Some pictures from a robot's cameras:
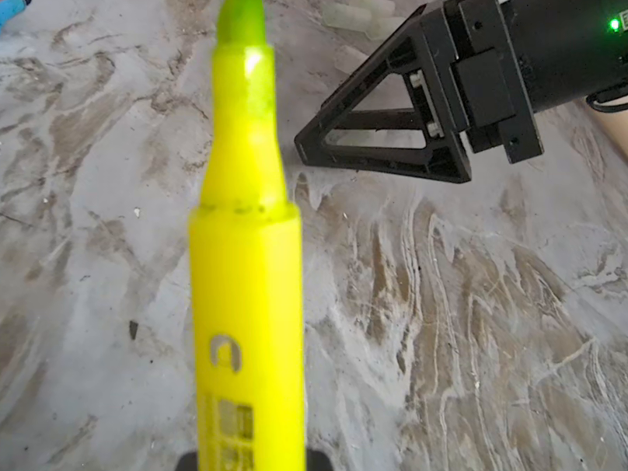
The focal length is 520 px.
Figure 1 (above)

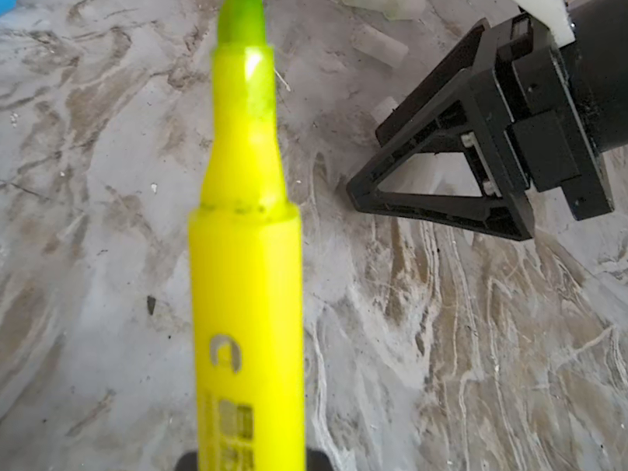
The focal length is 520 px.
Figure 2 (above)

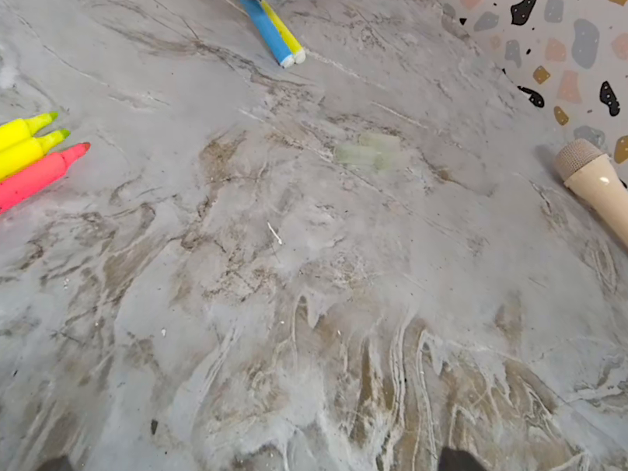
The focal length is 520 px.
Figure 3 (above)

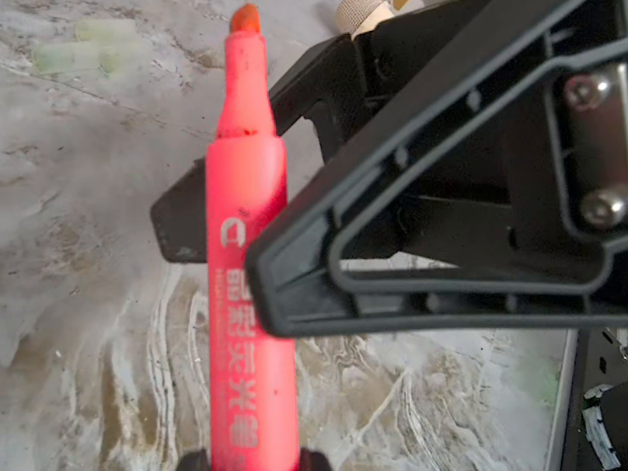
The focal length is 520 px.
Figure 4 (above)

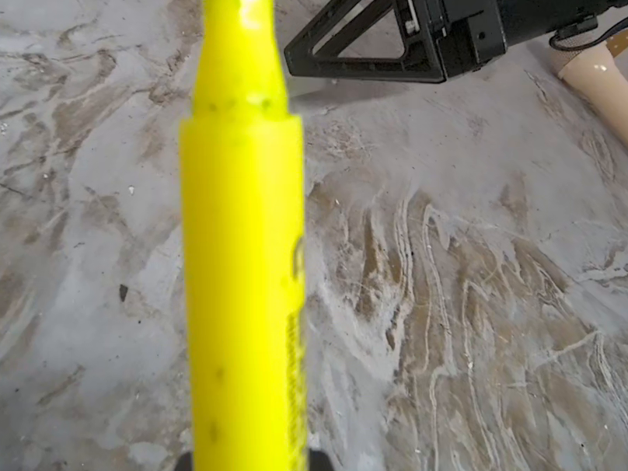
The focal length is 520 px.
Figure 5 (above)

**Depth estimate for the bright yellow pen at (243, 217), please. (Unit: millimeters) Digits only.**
54

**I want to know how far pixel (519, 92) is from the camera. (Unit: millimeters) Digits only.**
498

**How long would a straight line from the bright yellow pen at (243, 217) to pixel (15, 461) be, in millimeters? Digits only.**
152

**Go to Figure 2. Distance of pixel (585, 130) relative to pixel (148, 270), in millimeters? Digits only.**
173

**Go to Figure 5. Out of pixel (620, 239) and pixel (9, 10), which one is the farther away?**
pixel (620, 239)

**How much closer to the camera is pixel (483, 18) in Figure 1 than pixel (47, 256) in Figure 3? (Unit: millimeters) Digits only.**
81

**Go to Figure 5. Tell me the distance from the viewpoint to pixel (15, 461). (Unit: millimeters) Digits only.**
161

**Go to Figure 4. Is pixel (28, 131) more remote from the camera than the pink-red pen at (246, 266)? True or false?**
true

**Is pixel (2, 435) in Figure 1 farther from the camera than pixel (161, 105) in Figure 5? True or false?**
false

